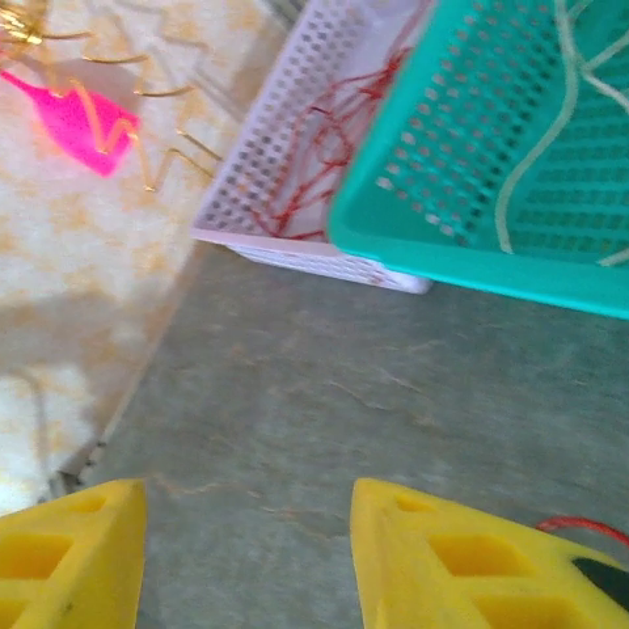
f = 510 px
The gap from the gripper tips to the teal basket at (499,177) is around 32 cm.
